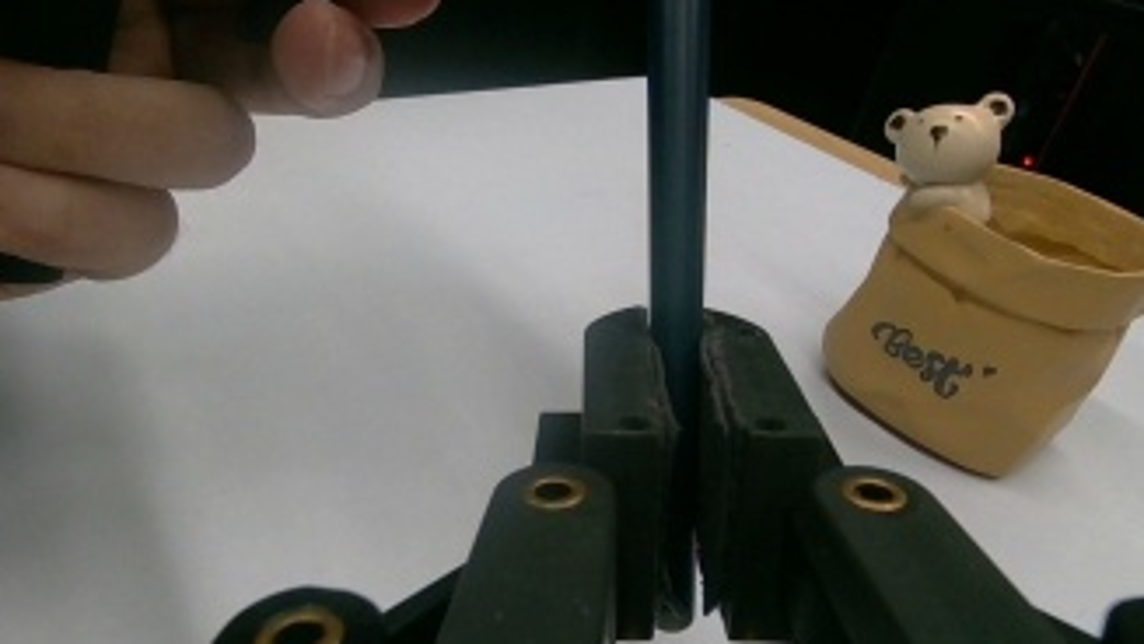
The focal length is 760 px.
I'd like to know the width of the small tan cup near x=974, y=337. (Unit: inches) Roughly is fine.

Close to 3 in.

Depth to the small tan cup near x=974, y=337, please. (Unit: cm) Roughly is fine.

Close to 22 cm.

